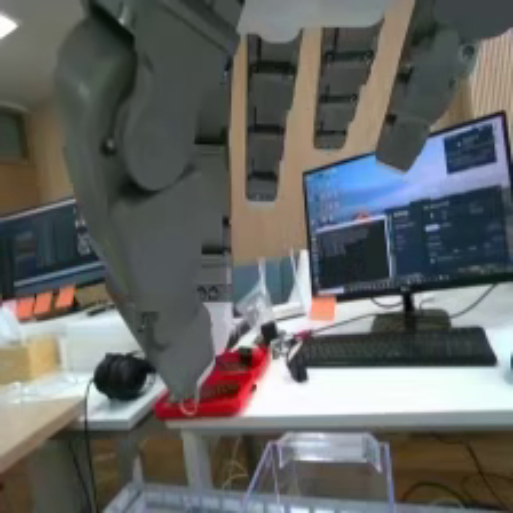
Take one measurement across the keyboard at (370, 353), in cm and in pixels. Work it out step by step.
Real span: about 42.9 cm
Edges: (288, 360), (489, 343)
Span in pixels = sqrt((489 - 288)^2 + (360 - 343)^2) = 202 px
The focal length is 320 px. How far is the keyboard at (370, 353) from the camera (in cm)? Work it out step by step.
Depth = focal length * real span / span in pixels = 320 * 42.9 / 202 = 68.0 cm
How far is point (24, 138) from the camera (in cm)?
392.3
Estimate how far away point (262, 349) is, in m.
0.884
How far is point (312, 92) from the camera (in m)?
2.646
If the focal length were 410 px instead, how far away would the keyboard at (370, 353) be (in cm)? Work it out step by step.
Depth = focal length * real span / span in pixels = 410 * 42.9 / 202 = 87.1 cm
